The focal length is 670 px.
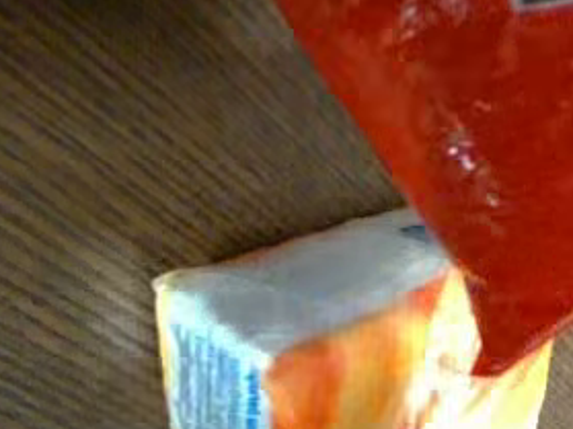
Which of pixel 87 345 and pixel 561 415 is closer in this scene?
pixel 87 345

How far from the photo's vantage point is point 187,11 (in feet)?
0.278

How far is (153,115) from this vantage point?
0.086 meters

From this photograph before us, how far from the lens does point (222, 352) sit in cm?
7.2

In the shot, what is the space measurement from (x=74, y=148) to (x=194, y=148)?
1.5cm

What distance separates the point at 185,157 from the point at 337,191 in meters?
0.024

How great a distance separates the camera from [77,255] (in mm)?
85

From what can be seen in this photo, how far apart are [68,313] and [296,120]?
0.133ft

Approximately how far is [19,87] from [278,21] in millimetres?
34

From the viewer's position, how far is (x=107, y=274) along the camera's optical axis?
87 mm

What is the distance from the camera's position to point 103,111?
83mm

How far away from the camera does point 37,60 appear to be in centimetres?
7.8

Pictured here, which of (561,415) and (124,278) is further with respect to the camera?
(561,415)

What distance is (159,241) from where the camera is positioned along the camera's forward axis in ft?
0.294

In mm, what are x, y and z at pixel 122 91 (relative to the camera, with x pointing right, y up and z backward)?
(-20, 15, -83)

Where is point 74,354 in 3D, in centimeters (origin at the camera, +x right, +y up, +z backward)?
(-2.8, -1.9, -8.8)
